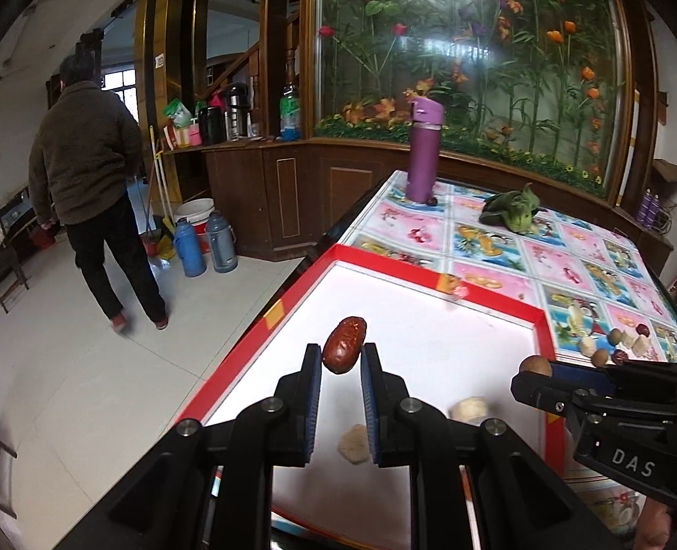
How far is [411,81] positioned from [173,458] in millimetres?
1468

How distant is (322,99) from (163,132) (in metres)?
1.073

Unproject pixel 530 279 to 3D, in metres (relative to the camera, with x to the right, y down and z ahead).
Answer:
(0.280, 0.005, 0.335)

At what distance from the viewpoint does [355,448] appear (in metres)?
0.147

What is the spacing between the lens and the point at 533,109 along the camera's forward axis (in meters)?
0.948

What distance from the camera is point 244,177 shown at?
139.2 centimetres

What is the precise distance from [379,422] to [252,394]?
5.78 inches

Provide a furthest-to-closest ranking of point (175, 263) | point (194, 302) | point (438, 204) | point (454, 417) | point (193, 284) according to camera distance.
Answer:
point (175, 263) → point (193, 284) → point (194, 302) → point (438, 204) → point (454, 417)

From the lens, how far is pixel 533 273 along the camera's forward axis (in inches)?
13.78

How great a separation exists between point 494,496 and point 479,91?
1.497 metres

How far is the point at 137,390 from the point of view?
0.888 meters

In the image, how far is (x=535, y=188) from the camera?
1.076 m

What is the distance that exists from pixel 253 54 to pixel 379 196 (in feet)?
4.871

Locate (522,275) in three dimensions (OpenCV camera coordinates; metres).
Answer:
(0.271, -0.002, 0.345)

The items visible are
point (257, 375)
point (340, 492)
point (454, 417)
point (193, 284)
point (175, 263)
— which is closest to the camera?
point (340, 492)

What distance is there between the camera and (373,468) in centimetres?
14.7

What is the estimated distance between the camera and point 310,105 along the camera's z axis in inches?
48.88

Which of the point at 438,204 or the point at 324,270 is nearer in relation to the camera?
the point at 324,270

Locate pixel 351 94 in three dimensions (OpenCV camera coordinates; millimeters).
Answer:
(66, -930, 1206)

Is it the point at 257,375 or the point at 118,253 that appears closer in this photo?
the point at 257,375

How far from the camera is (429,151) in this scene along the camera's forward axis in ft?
1.592

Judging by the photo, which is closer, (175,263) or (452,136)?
(452,136)

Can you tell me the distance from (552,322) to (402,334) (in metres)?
0.208
